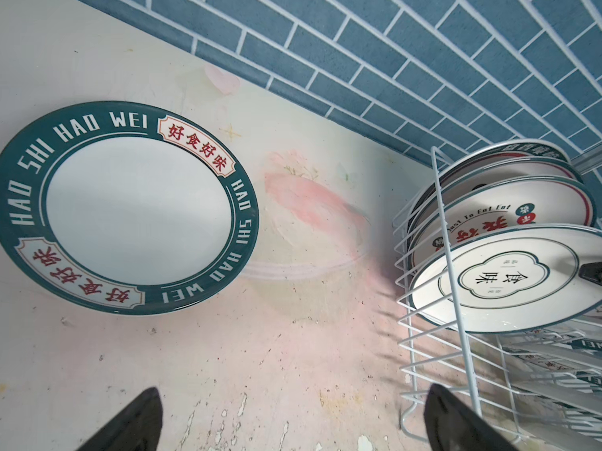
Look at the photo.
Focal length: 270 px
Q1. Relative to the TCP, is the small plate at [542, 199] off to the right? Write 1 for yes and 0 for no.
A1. 1

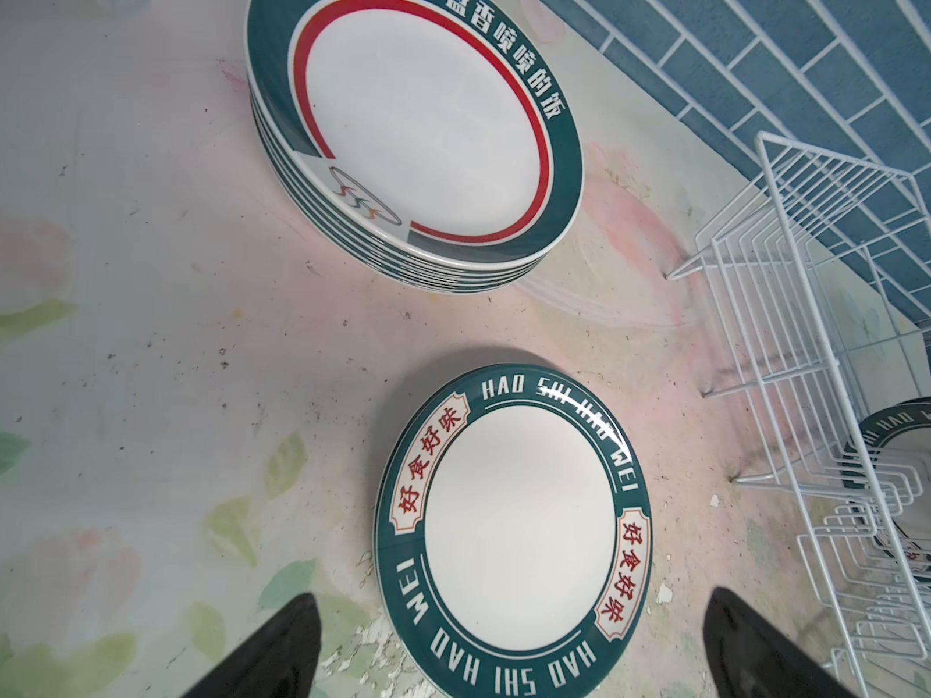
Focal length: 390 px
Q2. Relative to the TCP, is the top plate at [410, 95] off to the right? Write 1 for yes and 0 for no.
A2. 0

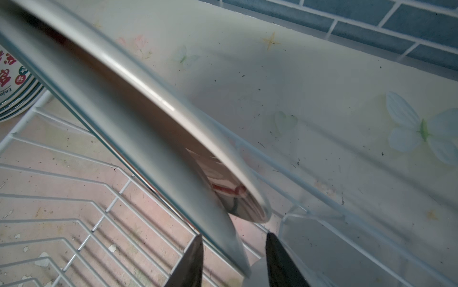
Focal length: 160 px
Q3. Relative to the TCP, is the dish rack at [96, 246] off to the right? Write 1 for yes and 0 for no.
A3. 0

